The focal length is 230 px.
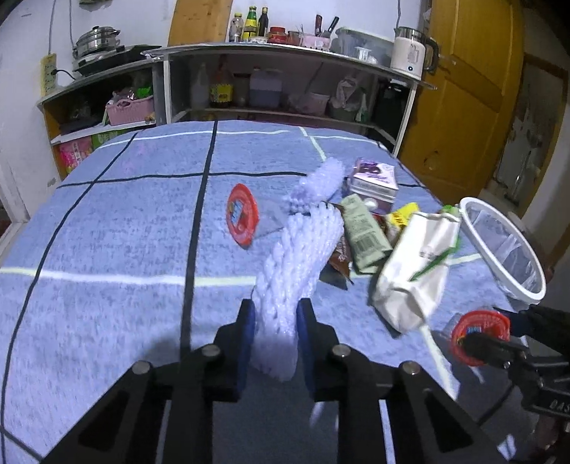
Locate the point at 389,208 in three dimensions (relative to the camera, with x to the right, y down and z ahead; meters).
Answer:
(0.113, -0.026, 0.235)

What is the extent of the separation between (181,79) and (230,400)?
1.188 m

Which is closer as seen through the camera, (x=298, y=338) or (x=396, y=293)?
(x=298, y=338)

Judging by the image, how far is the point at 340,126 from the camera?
1184mm

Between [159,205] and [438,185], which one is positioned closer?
[159,205]

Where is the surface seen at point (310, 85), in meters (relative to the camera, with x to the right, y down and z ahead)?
(0.150, -0.822, 1.126)

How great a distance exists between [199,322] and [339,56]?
3.046ft

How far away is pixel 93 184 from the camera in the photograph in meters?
0.229

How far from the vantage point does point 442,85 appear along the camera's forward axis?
0.812 metres

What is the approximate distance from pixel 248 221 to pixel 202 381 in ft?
0.413

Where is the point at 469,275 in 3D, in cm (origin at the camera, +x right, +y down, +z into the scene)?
(20.3, 4.4, 19.3)

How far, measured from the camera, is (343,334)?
0.453 ft

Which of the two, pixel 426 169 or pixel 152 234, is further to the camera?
pixel 426 169

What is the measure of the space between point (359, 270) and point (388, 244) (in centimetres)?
3.2

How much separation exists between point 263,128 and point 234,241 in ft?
0.983

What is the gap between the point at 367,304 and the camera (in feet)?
0.519

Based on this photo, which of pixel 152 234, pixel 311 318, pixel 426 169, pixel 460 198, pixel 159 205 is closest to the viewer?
pixel 311 318

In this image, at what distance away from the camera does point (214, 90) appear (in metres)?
0.960

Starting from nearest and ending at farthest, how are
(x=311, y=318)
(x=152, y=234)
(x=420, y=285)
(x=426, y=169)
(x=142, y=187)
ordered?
(x=311, y=318)
(x=420, y=285)
(x=152, y=234)
(x=142, y=187)
(x=426, y=169)

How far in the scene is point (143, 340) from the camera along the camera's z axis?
0.369 feet

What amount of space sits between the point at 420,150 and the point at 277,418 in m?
1.345

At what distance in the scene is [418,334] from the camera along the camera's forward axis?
14.0 cm

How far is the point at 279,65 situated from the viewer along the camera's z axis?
999mm
